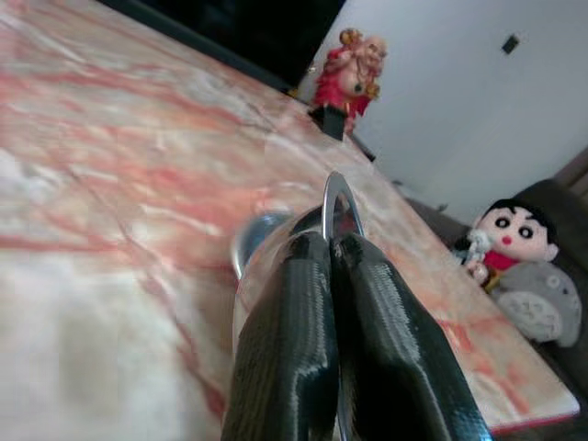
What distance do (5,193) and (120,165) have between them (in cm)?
10.5

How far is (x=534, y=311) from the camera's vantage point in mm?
1291

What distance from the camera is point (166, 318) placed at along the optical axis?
241 millimetres

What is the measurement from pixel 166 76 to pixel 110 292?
479 millimetres

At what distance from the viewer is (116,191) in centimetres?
31.3

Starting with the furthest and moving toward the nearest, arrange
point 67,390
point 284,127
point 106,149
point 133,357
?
point 284,127, point 106,149, point 133,357, point 67,390

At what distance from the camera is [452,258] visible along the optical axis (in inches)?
26.48

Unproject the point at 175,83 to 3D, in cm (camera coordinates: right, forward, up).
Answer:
(-19.9, 60.0, 22.6)

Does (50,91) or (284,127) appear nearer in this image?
(50,91)

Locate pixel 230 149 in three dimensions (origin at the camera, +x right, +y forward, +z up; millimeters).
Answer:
(-92, 508, 99)

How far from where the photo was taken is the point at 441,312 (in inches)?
18.46

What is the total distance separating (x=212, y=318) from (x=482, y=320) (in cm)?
42.0

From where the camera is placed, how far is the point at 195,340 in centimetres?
24.0

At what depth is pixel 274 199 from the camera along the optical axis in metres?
0.462

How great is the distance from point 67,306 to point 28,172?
0.418 feet

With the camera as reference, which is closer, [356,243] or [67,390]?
[356,243]

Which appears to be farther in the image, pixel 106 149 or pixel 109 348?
pixel 106 149

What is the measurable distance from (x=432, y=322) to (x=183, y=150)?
16.32 inches

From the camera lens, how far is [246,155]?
1.712 feet

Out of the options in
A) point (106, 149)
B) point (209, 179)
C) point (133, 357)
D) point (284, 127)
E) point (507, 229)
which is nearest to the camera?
point (133, 357)

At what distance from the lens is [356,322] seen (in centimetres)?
6.6

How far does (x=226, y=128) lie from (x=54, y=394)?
0.447 metres

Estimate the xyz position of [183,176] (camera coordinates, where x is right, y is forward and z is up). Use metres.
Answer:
(-0.120, 0.388, 0.047)
